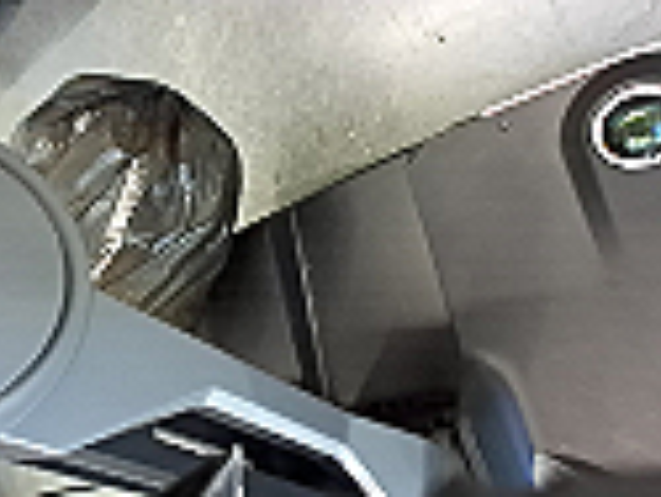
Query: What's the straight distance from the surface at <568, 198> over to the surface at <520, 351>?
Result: Roughly 123 mm
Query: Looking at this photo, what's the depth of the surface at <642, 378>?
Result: Roughly 333 mm
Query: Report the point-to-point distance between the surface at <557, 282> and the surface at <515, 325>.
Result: Roughly 46 mm
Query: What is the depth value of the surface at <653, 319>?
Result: Roughly 327 mm
